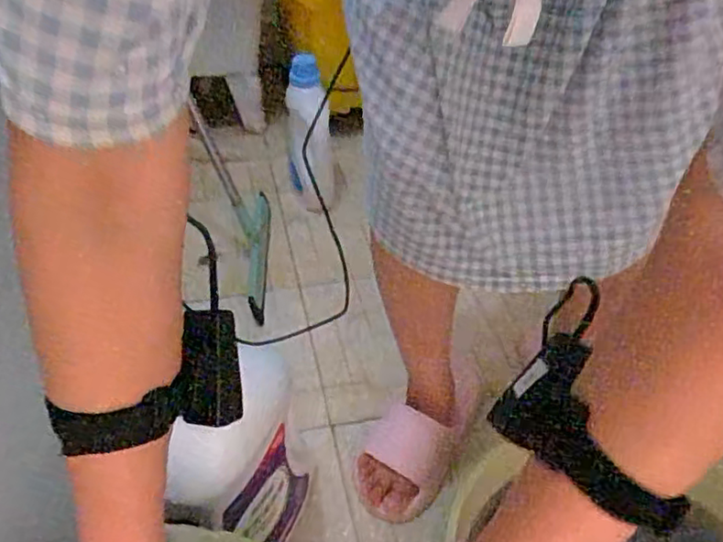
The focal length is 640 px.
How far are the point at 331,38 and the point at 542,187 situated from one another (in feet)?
2.515

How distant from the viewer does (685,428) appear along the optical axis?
28.3cm

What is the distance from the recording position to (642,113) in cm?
56.3

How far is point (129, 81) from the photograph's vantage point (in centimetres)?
26.1

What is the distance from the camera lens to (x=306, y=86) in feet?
4.090

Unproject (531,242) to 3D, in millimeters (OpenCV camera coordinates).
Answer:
(173, -30, 658)

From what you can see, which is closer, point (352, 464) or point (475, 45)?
point (475, 45)

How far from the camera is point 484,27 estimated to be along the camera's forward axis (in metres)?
0.571

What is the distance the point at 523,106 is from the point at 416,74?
0.371 feet

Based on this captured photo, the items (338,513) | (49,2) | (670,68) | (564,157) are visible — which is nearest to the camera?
(49,2)

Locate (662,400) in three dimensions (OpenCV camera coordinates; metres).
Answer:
(0.134, 0.058, 0.289)

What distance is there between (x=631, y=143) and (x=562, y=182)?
7.3 centimetres

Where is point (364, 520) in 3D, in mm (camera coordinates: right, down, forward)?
(3, 327, 833)

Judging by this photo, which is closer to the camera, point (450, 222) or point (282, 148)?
point (450, 222)

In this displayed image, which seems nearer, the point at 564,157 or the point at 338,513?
the point at 564,157

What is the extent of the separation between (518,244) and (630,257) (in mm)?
107

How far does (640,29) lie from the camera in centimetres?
53.0

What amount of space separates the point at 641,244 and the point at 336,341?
558 mm

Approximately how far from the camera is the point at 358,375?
100.1cm

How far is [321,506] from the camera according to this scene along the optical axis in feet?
2.774

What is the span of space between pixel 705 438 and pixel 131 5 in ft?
0.970

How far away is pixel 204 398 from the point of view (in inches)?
14.63

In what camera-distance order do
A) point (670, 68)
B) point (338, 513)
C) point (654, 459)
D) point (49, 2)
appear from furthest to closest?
point (338, 513), point (670, 68), point (654, 459), point (49, 2)
